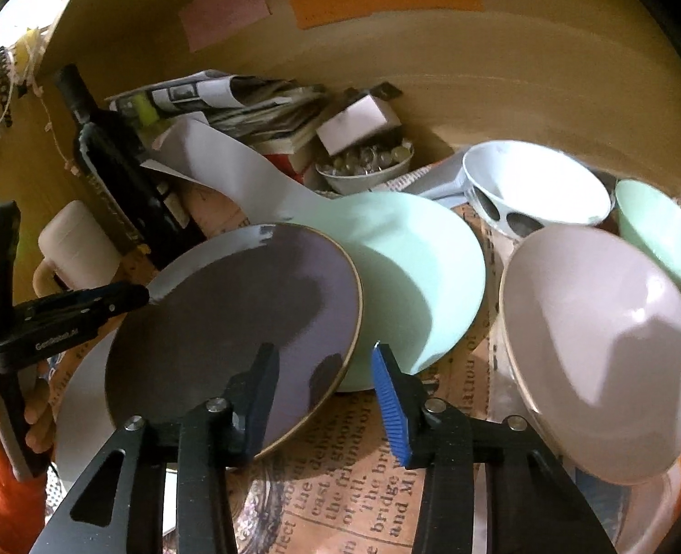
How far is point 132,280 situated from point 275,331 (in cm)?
24.7

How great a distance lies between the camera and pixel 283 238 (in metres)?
0.21

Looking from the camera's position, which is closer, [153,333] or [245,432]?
[245,432]

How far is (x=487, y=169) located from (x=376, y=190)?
11.5 cm

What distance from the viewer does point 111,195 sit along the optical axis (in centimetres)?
19.8

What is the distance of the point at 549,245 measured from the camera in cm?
13.2

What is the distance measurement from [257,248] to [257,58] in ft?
0.88

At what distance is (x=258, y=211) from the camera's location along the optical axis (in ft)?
0.85

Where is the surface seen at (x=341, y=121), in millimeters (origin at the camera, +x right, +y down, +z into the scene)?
(3, -150, 243)

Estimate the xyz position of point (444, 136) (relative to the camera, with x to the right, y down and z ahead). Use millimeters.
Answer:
(121, -160, 281)

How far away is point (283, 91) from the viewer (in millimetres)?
253

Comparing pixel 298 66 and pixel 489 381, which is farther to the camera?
pixel 298 66

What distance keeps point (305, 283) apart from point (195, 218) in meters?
0.17

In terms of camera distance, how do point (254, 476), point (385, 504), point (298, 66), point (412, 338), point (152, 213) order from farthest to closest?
1. point (298, 66)
2. point (152, 213)
3. point (412, 338)
4. point (254, 476)
5. point (385, 504)

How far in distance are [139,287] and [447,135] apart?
0.34m

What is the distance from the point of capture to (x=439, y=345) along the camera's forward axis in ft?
0.49

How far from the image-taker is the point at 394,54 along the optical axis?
228mm

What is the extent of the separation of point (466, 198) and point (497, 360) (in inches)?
6.32

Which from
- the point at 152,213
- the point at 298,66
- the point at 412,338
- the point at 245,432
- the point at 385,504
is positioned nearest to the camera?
the point at 245,432

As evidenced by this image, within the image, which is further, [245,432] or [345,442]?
[345,442]

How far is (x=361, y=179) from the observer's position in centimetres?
25.3

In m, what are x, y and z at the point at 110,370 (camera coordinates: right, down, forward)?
(-0.165, 0.067, 0.145)

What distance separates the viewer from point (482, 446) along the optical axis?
0.06 m
